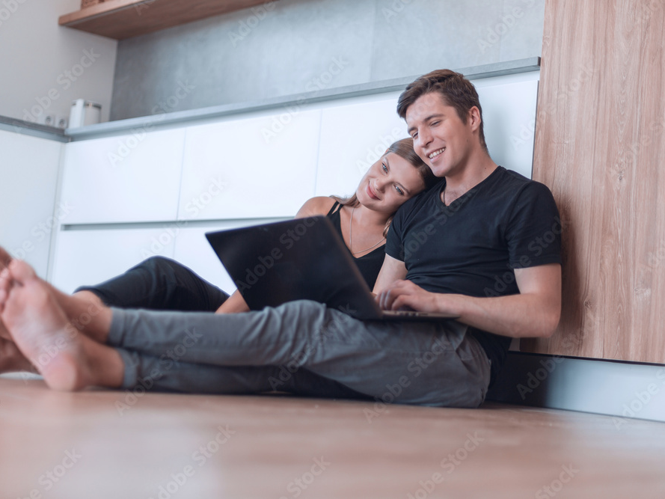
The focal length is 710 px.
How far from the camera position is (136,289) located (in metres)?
1.83

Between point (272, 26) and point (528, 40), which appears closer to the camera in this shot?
point (528, 40)

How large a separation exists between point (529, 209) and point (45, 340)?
114 cm

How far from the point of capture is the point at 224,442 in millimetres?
927

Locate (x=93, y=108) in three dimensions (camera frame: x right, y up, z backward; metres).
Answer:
(-1.27, 0.75, -3.79)

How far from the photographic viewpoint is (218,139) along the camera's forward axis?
113 inches

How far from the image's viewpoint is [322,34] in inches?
132

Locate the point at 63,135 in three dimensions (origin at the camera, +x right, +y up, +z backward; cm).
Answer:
(-131, 55, -348)

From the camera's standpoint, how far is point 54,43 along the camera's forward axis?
4013 mm

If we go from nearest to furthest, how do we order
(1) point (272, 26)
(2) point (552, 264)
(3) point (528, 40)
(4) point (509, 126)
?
1. (2) point (552, 264)
2. (4) point (509, 126)
3. (3) point (528, 40)
4. (1) point (272, 26)

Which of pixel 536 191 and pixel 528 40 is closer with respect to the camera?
pixel 536 191

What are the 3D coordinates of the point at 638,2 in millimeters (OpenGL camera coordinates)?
(809, 652, -1853)

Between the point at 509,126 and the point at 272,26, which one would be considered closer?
the point at 509,126

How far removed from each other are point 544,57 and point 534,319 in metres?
0.81

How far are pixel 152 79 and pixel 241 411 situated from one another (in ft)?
10.4

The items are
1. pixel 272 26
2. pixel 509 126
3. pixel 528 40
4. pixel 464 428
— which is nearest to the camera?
pixel 464 428

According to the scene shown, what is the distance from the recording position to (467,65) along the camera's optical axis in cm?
281

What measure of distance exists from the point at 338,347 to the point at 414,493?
2.40 feet

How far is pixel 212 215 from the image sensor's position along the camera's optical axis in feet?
9.25

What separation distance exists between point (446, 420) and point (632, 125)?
3.14ft

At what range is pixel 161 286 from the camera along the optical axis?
75.6 inches

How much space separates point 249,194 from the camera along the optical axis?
2.73 m

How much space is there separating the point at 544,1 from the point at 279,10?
4.59 feet
